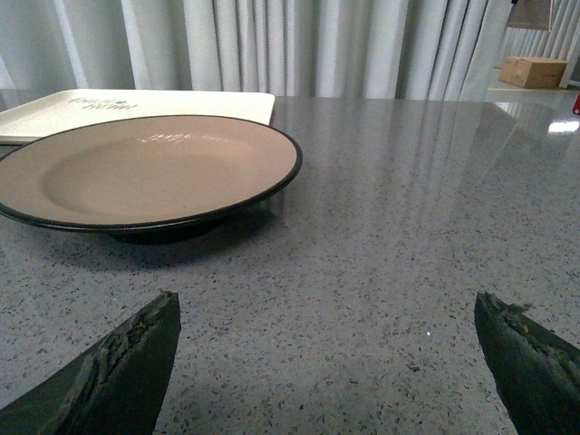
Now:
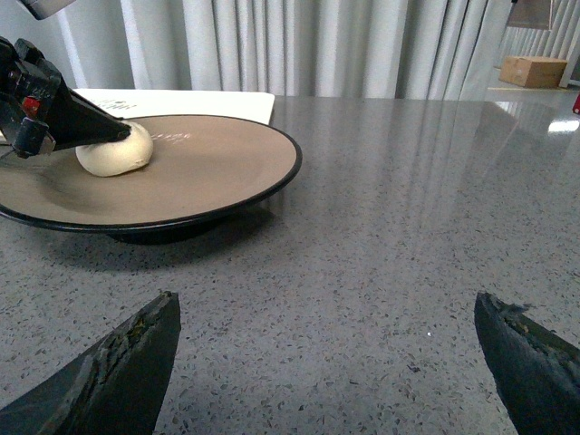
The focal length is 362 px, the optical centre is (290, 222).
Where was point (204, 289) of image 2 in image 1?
[205, 289]
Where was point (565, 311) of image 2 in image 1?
[564, 311]
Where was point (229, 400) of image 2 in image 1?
[230, 399]
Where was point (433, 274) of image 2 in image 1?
[433, 274]
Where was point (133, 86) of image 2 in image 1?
[134, 86]
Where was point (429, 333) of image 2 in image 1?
[428, 333]
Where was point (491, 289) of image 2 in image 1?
[491, 289]
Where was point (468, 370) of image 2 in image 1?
[468, 369]
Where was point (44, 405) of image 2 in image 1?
on the gripper
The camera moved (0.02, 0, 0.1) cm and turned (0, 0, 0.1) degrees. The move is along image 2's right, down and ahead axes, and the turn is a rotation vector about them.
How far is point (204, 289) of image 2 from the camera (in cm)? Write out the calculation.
Match in image 1: (205, 289)
Lens distortion: small
With the camera's turn undone = (205, 289) rotated by (0, 0, -0.1) degrees = (205, 289)
Shift in x = 205 - 204 = 1 px, too small to triangulate
Estimated depth ≈ 21.7 cm
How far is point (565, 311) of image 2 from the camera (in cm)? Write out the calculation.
Match in image 1: (564, 311)
Lens distortion: small
With the camera's turn undone = (564, 311) rotated by (0, 0, -0.1) degrees = (564, 311)
Shift in x = 564 - 565 = -1 px, too small to triangulate
Estimated depth ≈ 20.6 cm
